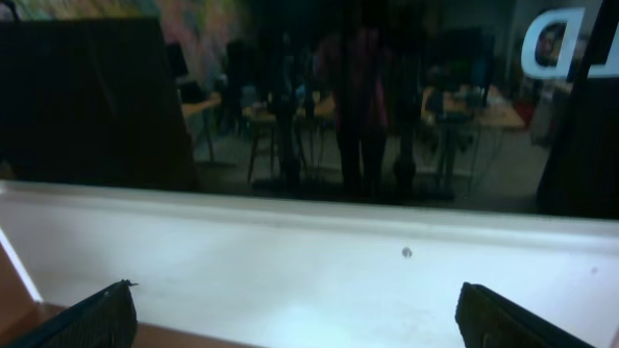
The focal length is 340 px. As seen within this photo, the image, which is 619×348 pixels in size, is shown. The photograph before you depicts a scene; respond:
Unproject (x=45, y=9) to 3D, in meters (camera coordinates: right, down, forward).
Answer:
(-0.512, -0.318, 0.635)

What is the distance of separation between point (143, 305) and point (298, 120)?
2.178ft

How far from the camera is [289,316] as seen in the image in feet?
2.432

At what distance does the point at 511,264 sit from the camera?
558 millimetres

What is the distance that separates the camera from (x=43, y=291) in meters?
0.970

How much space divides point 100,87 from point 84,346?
0.747 metres

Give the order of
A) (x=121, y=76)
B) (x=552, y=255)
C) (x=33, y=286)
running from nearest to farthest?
(x=552, y=255) → (x=121, y=76) → (x=33, y=286)

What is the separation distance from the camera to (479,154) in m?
0.550

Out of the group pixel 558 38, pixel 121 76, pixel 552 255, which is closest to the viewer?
pixel 558 38

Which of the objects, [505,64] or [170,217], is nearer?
[505,64]

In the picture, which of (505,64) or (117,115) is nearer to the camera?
(505,64)

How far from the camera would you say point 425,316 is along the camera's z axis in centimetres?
64.6

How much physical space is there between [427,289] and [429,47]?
41.4cm

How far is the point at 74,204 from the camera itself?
77.0 cm

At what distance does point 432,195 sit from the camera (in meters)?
0.599

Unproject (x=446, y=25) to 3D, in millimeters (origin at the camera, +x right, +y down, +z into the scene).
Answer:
(195, -212, 486)

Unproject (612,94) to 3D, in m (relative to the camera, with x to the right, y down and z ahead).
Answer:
(0.414, -0.109, 0.472)

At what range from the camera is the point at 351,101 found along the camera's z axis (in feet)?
1.850

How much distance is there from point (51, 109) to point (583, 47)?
98.4cm

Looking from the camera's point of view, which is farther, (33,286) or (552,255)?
(33,286)

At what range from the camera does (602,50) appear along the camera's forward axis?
45.4 cm

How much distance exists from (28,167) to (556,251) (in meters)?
1.156

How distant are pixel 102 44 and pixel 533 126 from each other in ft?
2.506
